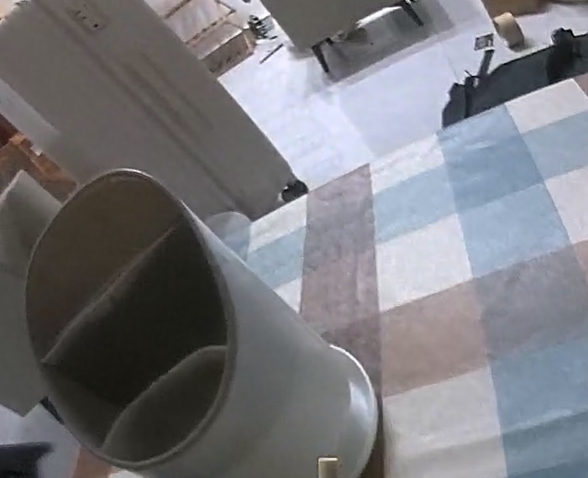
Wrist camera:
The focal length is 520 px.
(1) Could you figure out which of the surface at column 123, row 52 and the surface at column 380, row 442 is farther away?
Solution: the surface at column 123, row 52
(2) does the surface at column 388, row 55 sit closer to the lens than the surface at column 83, row 424 does
Solution: no
(3) Ranking the surface at column 560, row 211 and the surface at column 202, row 160 by distance from the camera, which comes out farther?
Solution: the surface at column 202, row 160
(4) Let me know the depth of the surface at column 545, row 448. In centimeters, please. No need to be exact. Spell it out.
Solution: twenty centimetres
(5) What's the spatial distance between the surface at column 560, row 211 and the surface at column 388, row 55, in centimeters? No need to be exact. Spell it out.
Solution: one hundred thirty-five centimetres
